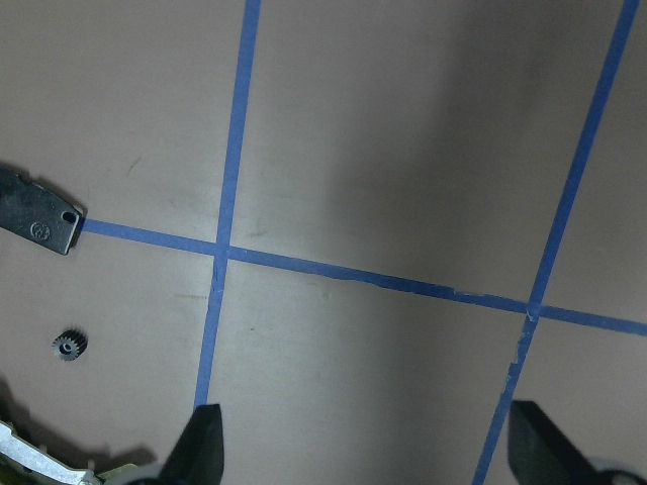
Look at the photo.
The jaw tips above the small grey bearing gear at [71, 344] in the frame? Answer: no
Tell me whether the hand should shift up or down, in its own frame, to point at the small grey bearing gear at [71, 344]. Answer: down
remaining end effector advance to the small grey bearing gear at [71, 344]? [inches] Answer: 7.7 inches
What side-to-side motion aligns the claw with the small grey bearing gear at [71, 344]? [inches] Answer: left by 8.3 inches
